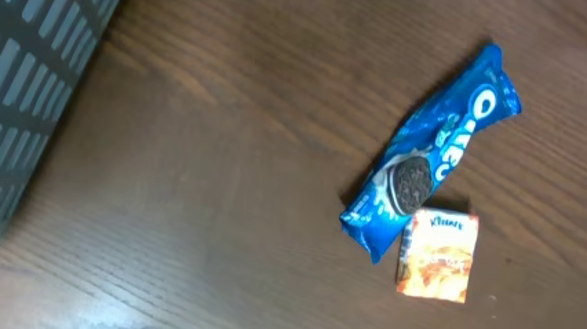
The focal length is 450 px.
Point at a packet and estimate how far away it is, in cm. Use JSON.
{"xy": [477, 101], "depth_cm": 33.8}
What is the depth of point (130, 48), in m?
0.345
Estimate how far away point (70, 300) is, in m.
0.358
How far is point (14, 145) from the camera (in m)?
0.265
